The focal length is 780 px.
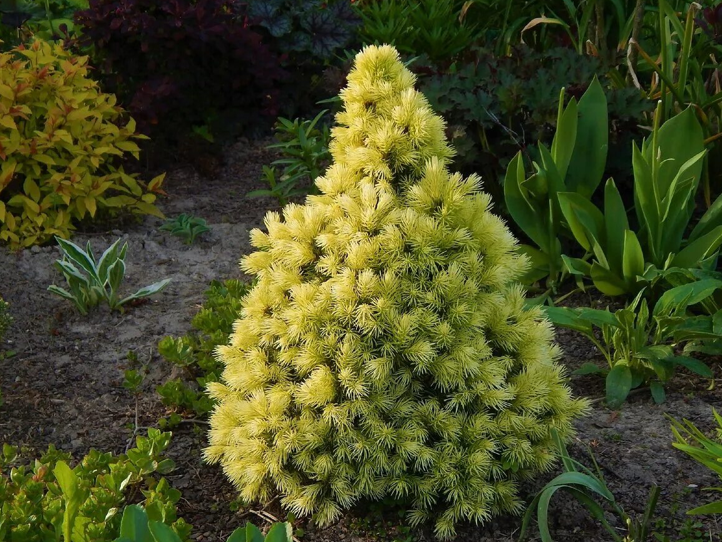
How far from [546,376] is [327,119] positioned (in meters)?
3.92

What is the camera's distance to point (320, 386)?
7.36ft

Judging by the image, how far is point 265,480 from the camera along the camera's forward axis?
2.39 m

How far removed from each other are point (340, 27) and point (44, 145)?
2618 mm

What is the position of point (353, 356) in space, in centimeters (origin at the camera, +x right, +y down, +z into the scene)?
(-2, 25, 225)

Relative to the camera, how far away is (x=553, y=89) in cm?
424

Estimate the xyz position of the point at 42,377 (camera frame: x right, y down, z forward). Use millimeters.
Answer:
(-1386, 464, 3407)

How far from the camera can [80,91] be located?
474 cm

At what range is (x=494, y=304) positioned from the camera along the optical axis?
2346mm

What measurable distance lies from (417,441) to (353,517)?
1.25 ft

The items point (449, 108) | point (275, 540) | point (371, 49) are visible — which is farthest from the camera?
point (449, 108)

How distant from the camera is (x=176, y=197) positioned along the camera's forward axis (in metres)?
5.49

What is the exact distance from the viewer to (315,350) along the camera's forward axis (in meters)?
2.27

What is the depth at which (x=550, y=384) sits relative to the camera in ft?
7.95

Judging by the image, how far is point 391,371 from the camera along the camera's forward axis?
2276 mm

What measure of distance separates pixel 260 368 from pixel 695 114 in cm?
271

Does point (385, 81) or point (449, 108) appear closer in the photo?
point (385, 81)

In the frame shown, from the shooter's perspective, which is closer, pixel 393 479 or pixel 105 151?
pixel 393 479

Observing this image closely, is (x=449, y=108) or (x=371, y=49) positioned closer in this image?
(x=371, y=49)

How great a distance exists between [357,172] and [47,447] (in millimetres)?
1601

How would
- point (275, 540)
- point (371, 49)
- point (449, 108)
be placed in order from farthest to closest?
point (449, 108) → point (371, 49) → point (275, 540)

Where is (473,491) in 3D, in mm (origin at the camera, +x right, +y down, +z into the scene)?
(330, 644, 2280)

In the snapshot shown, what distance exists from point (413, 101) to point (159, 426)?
1.56 meters
